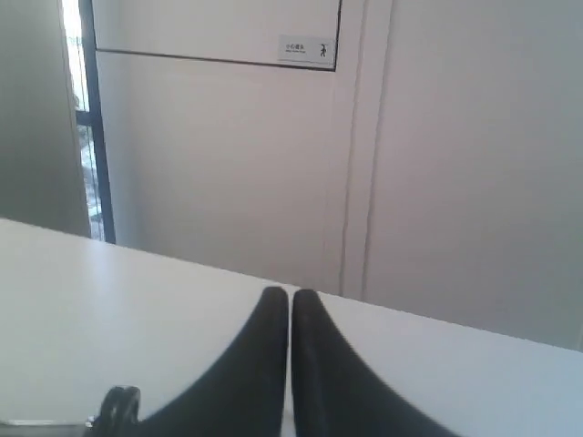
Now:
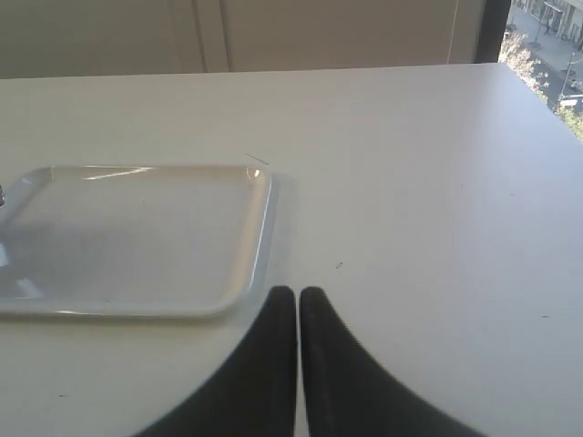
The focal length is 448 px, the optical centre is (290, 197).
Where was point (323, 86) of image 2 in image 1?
[469, 352]
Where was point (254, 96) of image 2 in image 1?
[403, 349]
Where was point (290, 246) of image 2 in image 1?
out of view
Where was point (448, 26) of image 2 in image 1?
out of view
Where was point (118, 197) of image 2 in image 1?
out of view
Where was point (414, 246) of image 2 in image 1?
out of view
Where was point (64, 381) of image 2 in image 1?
out of view
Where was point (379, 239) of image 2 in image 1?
out of view
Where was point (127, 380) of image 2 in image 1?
out of view
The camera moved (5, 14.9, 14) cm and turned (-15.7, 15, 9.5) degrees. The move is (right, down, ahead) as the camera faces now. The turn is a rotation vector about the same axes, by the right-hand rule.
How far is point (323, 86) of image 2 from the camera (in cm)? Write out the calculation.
Match in image 1: (469, 352)
Lens distortion: small
With the camera's turn undone = (469, 352) rotated by (15.7, -15, -9.5) degrees = (349, 199)
Shift in y = 199 - 86 = 113 px
Pixels from centre = 199 - 197 = 2 px
Depth = (focal length × move down - pixels from centre × move ahead) / shift = (448 × 14.9 - 2 × 14) / 113 = (6675.2 - 28) / 113 = 6647.2 / 113 = 58.8 cm
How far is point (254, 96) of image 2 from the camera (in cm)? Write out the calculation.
Match in image 1: (403, 349)
Lens distortion: small
With the camera's turn undone = (403, 349) rotated by (15.7, -15, -9.5) degrees = (293, 208)
Shift in y = 208 - 96 = 112 px
Pixels from centre = 208 - 197 = 11 px
Depth = (focal length × move down - pixels from centre × move ahead) / shift = (448 × 14.9 - 11 × 14) / 112 = (6675.2 - 154) / 112 = 6521.2 / 112 = 58.2 cm
